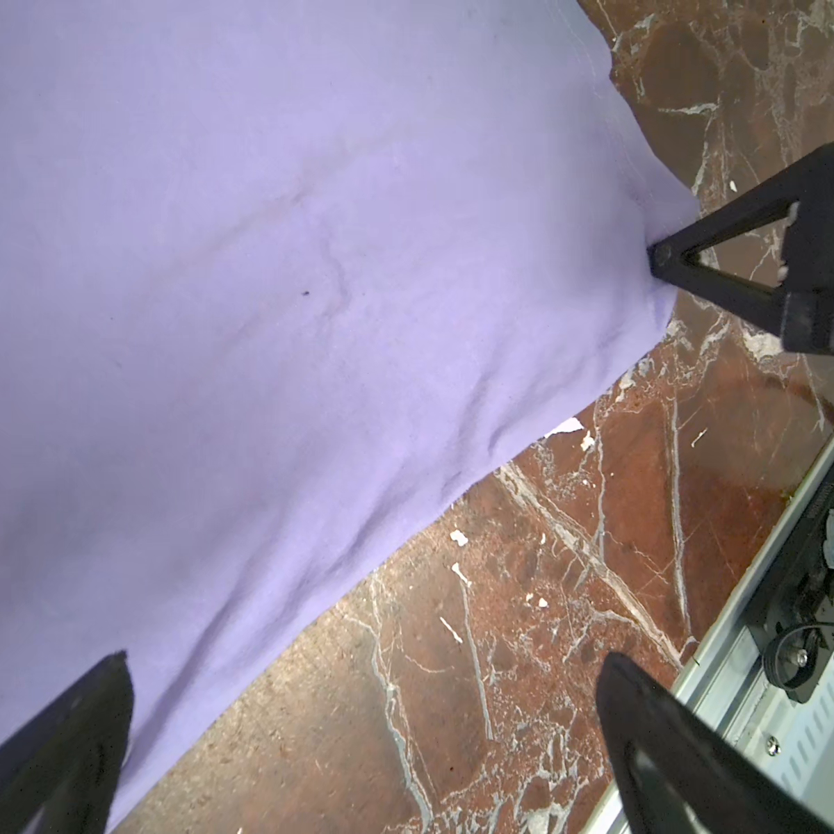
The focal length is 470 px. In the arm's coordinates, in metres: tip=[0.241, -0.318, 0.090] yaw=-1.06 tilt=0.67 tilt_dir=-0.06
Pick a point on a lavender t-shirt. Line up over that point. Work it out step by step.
Lavender t-shirt: pixel (156, 285)
Going straight down, the gripper lands at: (271, 587)
Offset right in the image ≈ -0.040 m
Offset up in the image ≈ 0.097 m
Image right, in the arm's axes = (cos(yaw), sin(yaw)) = (cos(-1.06), sin(-1.06)) = (0.489, -0.872)
Image up, in the arm's axes = (-sin(yaw), cos(yaw)) = (0.872, 0.489)
Move = offset right × image right + offset up × image up = -0.040 × (0.489, -0.872) + 0.097 × (0.872, 0.489) = (0.065, 0.082) m
Target = tip + move = (0.241, -0.318) + (0.065, 0.082) = (0.306, -0.236) m
Distance to move = √(0.065² + 0.082²) = 0.105 m
Lined up before moving (within 0.02 m)? 0.105 ≥ 0.02, so no
